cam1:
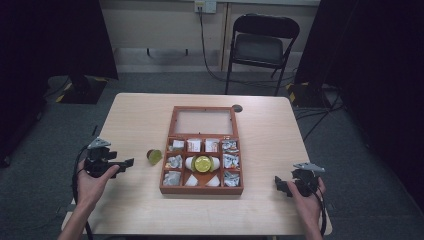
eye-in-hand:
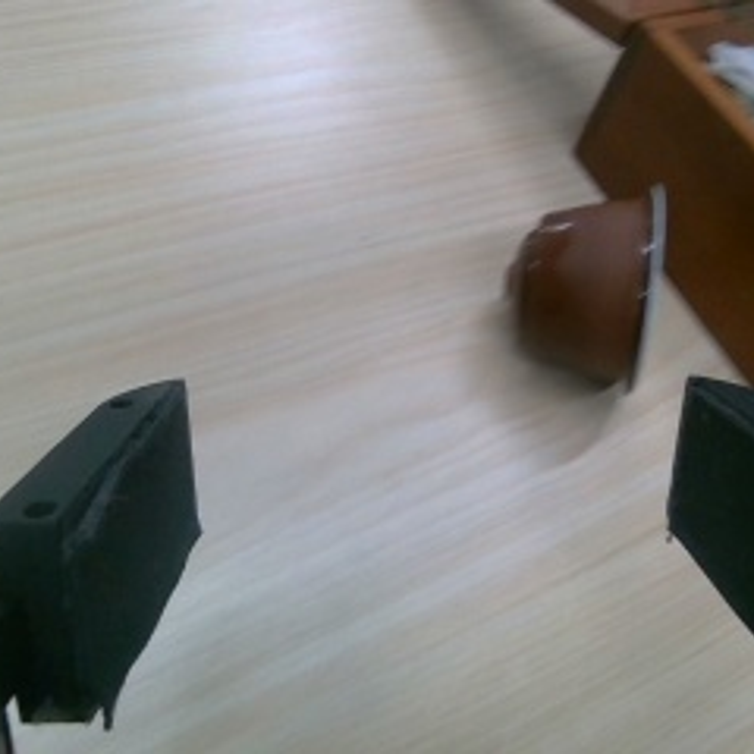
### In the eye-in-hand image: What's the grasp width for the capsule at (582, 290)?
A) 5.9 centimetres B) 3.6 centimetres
B

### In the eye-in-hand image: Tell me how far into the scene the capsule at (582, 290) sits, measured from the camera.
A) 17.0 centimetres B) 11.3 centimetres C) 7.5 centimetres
A

